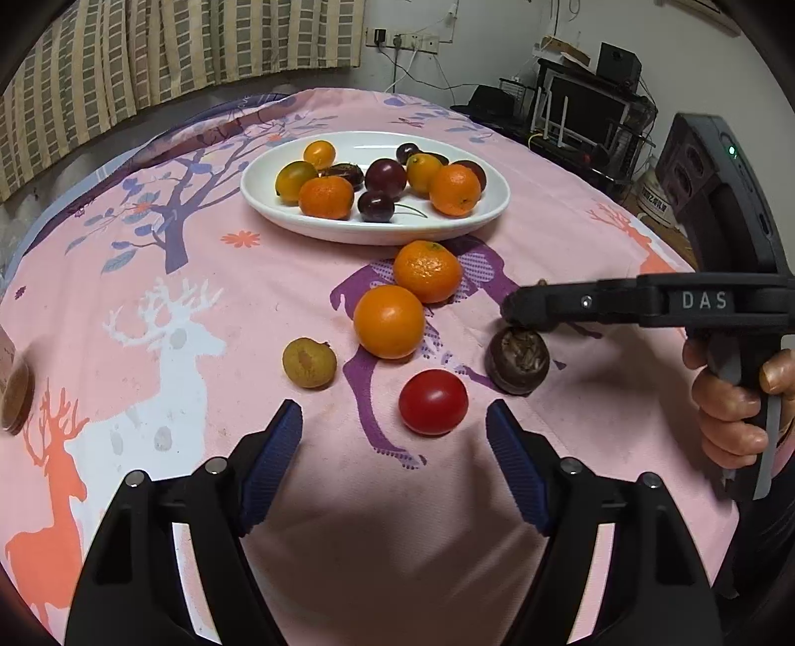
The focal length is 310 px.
### If the camera photo were rotated 360 degrees, which side of the red tomato at pixel x=434, y=401 would the small yellow-brown fruit at pixel x=309, y=362 appear on: right or left?
left

### To nest the red tomato at pixel x=434, y=401 onto the small yellow-brown fruit at pixel x=309, y=362, which horizontal direction must the red tomato at pixel x=434, y=401 move as the camera sees it: right or left?
left

